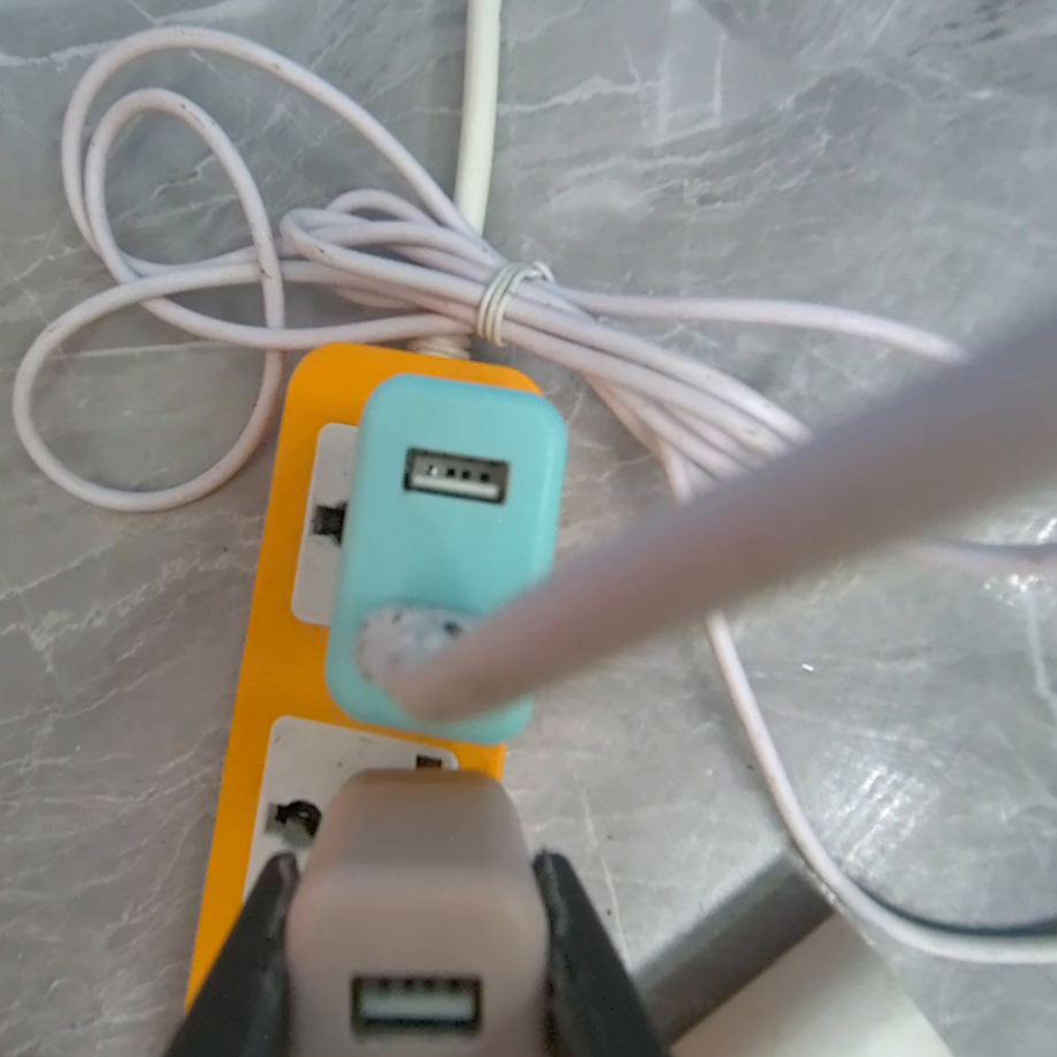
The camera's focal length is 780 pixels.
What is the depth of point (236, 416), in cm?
17.9
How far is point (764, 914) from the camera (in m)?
0.16
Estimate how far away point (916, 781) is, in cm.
15.6
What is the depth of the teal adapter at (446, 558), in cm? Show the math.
Actual size ≈ 2.6 cm
Endpoints: (343, 543), (546, 573)
Size in the image = √((546 − 343)² + (573 − 543)²) = 205 px
Depth = focal length × actual size ÷ size in the image = 780 × 2.6 ÷ 205 = 9.9 cm
